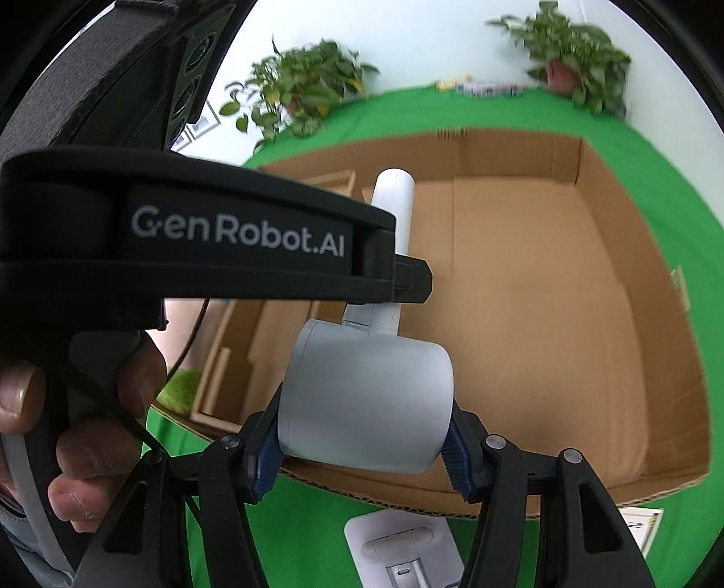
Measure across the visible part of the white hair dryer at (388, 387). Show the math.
Actual span ≈ 5.9 cm
Opposite edges: (286, 373), (453, 396)
Span in the image = √((453 − 286)² + (396 − 373)²) = 169 px
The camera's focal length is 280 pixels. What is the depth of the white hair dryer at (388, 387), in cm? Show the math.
Distance = focal length × actual span ÷ span in the image = 280 × 5.9 ÷ 169 = 9.8 cm
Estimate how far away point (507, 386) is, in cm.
17.7
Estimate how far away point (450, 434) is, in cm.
9.0
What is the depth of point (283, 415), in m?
0.09
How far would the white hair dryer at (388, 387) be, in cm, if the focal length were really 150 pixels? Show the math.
Distance = focal length × actual span ÷ span in the image = 150 × 5.9 ÷ 169 = 5.2 cm
